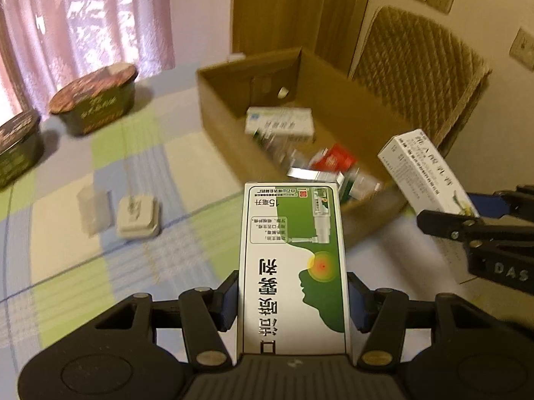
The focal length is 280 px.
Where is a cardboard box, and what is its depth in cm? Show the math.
Position in the image: (293, 306)
Endpoints: (239, 269), (345, 269)
Apparent span = 345 - 239 = 106 px
Real span ≈ 5.3 cm
Distance from the camera = focal length × real span / apparent span = 280 × 5.3 / 106 = 14.0 cm
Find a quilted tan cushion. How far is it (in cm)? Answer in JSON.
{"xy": [424, 72], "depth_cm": 69.7}
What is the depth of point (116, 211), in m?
0.379
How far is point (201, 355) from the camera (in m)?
0.061
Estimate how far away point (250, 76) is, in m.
0.466
